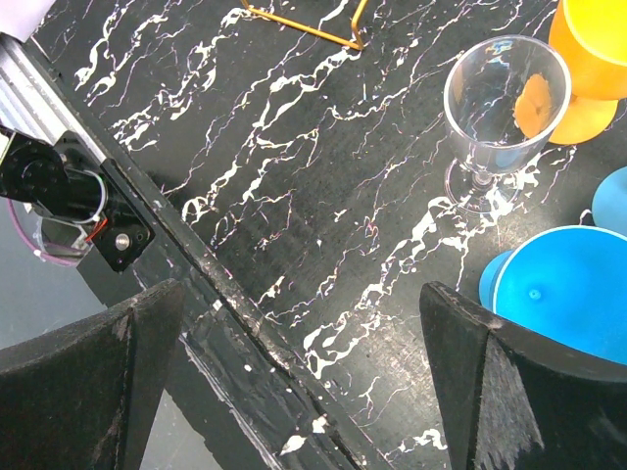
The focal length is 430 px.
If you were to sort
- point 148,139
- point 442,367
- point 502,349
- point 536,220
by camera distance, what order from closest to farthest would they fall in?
1. point 502,349
2. point 442,367
3. point 536,220
4. point 148,139

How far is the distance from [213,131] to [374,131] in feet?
0.612

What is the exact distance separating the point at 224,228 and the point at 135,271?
0.425 ft

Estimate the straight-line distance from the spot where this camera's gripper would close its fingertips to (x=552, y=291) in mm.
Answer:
243

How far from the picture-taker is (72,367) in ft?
0.271

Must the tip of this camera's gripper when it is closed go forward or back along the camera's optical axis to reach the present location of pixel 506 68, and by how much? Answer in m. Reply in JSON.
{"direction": "forward", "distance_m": 0.059}

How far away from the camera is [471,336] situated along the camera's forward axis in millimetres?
100

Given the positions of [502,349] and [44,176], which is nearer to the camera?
[502,349]

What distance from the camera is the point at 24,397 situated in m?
0.069

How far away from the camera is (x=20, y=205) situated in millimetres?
579

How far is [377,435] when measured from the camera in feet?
1.313

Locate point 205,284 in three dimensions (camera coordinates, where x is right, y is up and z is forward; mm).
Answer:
(-121, -56, 478)

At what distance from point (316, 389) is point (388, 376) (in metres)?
0.076

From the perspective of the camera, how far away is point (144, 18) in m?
0.532

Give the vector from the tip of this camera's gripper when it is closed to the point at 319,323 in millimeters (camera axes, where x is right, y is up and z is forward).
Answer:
(11, -70, 279)

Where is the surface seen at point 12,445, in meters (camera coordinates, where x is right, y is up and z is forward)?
(-0.048, -0.033, 0.067)

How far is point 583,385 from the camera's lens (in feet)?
0.191

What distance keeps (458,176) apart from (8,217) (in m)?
0.586

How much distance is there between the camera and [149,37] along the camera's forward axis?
1.731 feet

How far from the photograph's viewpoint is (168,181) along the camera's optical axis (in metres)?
0.502

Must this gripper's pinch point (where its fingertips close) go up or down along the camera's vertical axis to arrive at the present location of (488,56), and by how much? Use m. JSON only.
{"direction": "up", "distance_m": 0.105}

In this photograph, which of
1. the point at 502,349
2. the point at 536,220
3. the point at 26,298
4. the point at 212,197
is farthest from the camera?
the point at 26,298

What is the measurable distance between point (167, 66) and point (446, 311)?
50.3 cm

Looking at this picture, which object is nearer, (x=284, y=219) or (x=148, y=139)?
(x=284, y=219)

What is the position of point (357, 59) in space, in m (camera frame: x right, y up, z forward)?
(0.045, 0.180, 0.436)

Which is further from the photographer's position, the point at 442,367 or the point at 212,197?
the point at 212,197

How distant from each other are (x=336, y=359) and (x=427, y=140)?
23.2 centimetres
